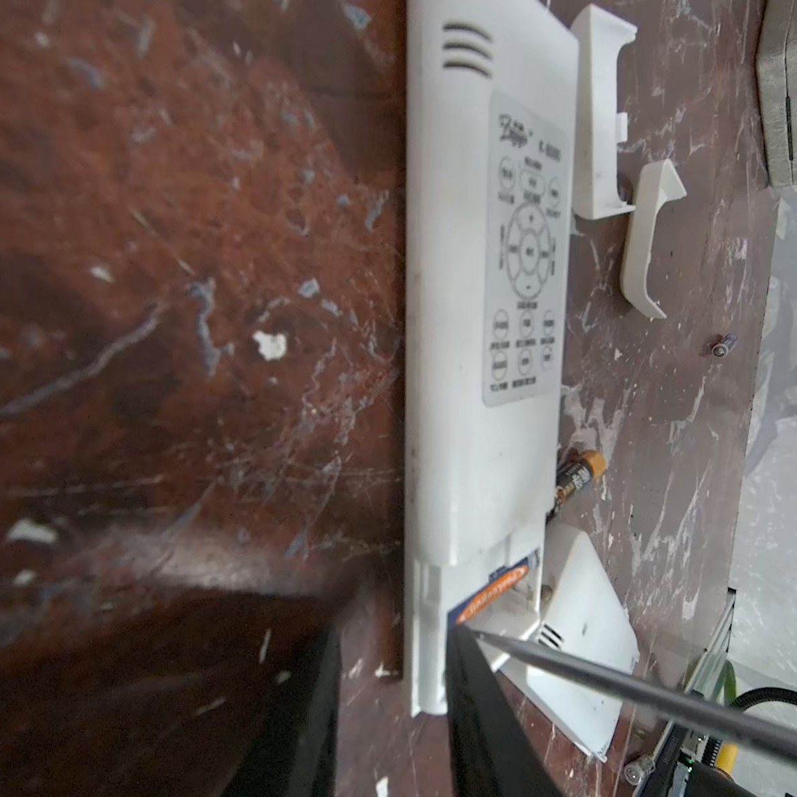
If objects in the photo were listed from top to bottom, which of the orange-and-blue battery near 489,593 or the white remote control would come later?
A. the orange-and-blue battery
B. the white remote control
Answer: A. the orange-and-blue battery
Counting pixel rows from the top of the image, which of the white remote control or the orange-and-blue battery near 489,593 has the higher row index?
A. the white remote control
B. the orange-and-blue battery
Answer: B. the orange-and-blue battery
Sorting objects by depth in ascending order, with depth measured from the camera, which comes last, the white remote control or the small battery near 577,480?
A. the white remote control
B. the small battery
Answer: B. the small battery
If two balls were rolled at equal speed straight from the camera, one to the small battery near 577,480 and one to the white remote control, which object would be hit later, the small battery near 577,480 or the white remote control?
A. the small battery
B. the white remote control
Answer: A. the small battery
